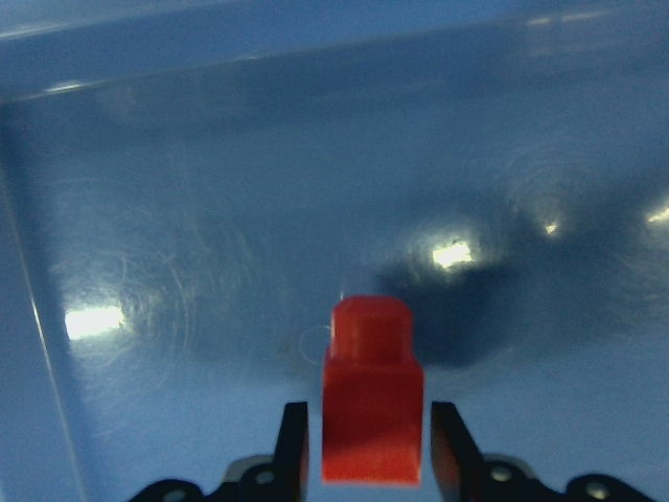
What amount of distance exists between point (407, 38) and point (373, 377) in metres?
0.113

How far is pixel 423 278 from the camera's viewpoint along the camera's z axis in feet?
0.596

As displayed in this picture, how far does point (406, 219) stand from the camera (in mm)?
178

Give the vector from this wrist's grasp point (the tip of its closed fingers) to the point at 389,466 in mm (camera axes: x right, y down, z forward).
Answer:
(4, 8, -12)

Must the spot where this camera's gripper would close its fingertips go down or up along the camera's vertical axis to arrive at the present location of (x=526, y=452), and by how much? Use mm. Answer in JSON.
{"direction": "down", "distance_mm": 22}

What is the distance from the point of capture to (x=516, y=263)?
0.178 m

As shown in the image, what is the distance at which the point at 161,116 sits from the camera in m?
0.175

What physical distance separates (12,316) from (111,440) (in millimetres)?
65

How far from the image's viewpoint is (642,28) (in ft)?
0.527

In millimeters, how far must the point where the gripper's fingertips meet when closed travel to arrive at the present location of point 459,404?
47

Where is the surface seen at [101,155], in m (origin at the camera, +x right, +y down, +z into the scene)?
(-0.088, -0.035, 0.179)

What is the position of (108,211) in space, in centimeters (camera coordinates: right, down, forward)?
(-8.8, -1.5, 18.4)

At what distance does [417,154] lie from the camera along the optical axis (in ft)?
0.568

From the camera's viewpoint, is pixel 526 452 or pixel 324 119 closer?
pixel 324 119

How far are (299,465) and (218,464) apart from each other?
3.91 inches

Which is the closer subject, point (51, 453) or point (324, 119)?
point (324, 119)

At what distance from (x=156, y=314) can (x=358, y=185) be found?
9.4cm

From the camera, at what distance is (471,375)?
7.41 inches

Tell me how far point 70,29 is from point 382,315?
0.484 ft

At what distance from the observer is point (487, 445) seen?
0.194 m

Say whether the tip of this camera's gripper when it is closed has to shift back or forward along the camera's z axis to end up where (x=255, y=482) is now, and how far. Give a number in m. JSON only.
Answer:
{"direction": "back", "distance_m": 0.051}

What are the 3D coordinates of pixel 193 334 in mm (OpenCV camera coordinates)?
(-57, 33, 192)

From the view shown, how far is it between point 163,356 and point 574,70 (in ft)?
0.608

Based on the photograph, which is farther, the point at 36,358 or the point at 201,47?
the point at 36,358

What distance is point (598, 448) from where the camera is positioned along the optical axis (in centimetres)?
19.1
